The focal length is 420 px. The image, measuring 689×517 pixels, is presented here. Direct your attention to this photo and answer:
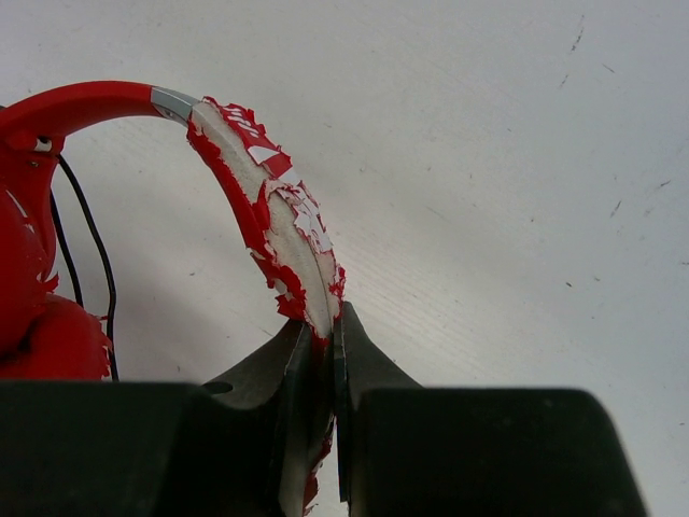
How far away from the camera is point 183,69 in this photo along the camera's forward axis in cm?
29.8

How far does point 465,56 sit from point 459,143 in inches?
2.76

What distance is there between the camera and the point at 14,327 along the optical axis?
0.486ft

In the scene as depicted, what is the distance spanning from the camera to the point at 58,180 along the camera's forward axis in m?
0.281

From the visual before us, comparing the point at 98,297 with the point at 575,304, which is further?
the point at 575,304

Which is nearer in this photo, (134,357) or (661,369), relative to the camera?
(134,357)

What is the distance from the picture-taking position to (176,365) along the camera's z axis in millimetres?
270

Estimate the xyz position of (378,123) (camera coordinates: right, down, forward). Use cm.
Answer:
(2.4, -10.2, 30.3)

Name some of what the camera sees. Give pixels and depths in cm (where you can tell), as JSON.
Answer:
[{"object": "ear cups", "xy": [38, 323], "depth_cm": 15.9}, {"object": "peeling red-and-white headband", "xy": [268, 215], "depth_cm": 11.7}, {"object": "thin black cable", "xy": [94, 232]}]

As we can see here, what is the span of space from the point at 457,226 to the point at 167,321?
8.10 inches

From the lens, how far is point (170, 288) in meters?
0.277

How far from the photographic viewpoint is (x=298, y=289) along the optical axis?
0.381ft

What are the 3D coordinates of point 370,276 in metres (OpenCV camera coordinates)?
(0.018, 0.008, 0.287)

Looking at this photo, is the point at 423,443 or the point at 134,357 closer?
the point at 423,443

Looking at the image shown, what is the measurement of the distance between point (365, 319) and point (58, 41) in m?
0.290

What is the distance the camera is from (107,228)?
10.98 inches

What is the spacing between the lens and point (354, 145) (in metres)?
0.299

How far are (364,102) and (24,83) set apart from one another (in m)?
0.236
